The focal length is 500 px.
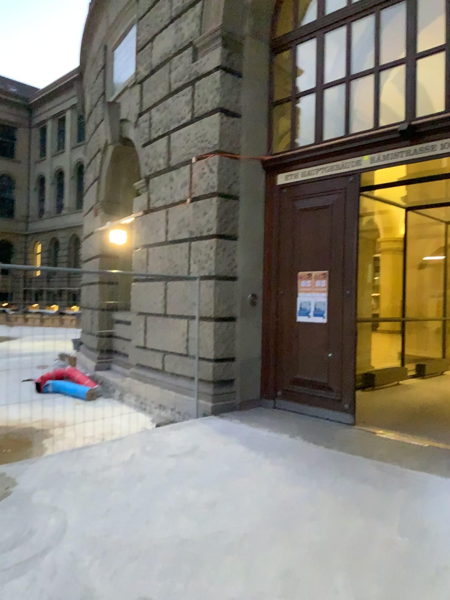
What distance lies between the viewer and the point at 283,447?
14.9 ft

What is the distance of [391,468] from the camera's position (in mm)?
4160

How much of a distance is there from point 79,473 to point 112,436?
901 millimetres

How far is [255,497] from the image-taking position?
142 inches

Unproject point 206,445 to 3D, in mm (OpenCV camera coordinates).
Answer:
(-163, 1389, 4555)

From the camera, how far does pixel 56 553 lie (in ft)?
9.22

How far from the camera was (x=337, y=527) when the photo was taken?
125 inches

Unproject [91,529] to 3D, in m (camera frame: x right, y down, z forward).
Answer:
(-0.83, 1.48, 3.13)

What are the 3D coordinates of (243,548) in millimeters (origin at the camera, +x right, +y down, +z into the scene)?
(114, 1473, 2877)

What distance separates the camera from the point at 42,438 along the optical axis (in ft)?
14.8

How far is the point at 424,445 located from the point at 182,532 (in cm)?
274

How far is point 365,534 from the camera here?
122 inches

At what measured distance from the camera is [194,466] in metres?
4.13

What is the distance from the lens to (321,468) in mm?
4125
